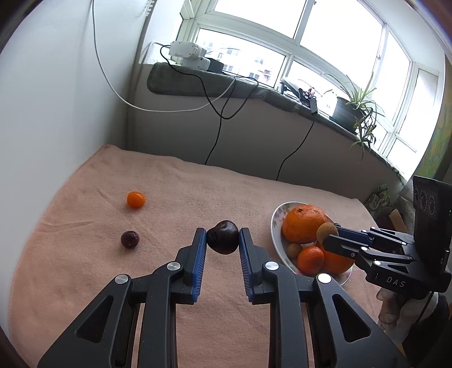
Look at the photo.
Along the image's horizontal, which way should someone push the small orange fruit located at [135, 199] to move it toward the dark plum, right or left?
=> right
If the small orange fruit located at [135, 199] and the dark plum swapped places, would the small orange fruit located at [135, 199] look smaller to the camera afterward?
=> no
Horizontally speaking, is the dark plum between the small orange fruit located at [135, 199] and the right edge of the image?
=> yes
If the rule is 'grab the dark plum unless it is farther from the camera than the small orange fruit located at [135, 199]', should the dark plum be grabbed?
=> yes
